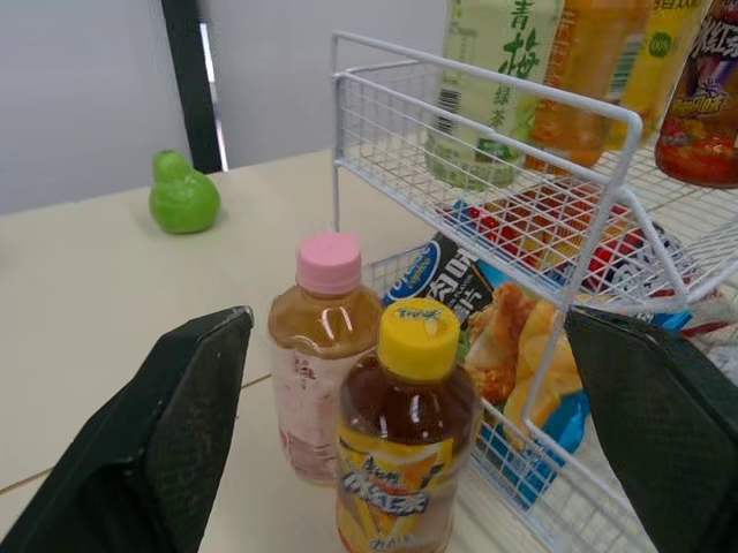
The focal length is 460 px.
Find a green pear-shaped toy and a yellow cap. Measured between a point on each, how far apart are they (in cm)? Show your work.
Green pear-shaped toy: at (182, 198), depth ≈ 47.3 cm
Yellow cap: at (419, 328), depth ≈ 16.6 cm
Gap in the image plane ≈ 23.8 cm
Depth gap = 47.3 - 16.6 = 30.7 cm
Straight-line distance = sqrt(gap in the image plane^2 + depth gap^2) = sqrt(23.8^2 + 30.7^2) = 38.8 cm
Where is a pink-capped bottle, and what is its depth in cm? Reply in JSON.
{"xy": [324, 322], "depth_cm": 21.1}
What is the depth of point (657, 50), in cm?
28.0
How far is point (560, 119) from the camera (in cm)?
26.8
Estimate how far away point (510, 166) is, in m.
0.26
